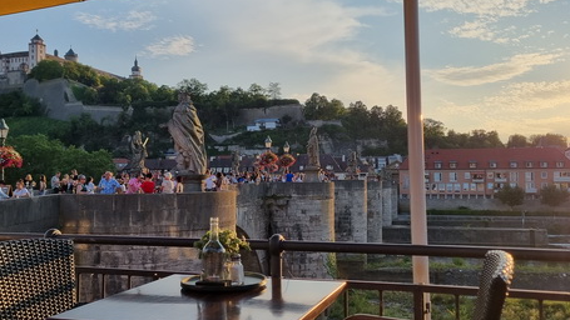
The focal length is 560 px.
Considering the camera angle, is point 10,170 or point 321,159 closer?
point 10,170

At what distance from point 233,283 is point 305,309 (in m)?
0.59

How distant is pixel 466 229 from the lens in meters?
43.2

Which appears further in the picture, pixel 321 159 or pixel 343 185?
pixel 321 159

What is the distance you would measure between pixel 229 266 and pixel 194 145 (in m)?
9.60

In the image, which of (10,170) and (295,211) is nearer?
(295,211)

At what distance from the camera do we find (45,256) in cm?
290

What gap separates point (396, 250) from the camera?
316 centimetres

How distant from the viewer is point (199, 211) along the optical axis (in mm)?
11226

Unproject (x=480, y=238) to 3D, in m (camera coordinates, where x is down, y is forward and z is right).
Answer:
(5.93, 42.34, 14.77)

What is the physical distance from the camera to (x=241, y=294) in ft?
9.17

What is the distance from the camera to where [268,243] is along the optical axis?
3487mm

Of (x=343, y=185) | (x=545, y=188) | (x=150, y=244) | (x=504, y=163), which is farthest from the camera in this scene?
(x=504, y=163)

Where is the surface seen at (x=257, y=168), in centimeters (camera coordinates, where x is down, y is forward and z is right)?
(47, 3220, -160)

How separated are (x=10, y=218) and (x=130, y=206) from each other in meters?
2.12

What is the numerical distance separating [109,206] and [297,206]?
12932 millimetres

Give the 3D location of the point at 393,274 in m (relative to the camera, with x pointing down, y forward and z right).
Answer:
(6.02, 29.31, 5.72)

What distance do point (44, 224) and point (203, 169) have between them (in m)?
3.70

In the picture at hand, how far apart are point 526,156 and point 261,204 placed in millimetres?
63567

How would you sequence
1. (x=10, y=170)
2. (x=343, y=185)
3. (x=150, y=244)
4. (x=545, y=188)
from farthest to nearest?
(x=545, y=188)
(x=10, y=170)
(x=343, y=185)
(x=150, y=244)

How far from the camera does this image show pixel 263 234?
22.5 meters

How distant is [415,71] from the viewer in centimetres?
403

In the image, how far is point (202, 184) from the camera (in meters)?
12.5
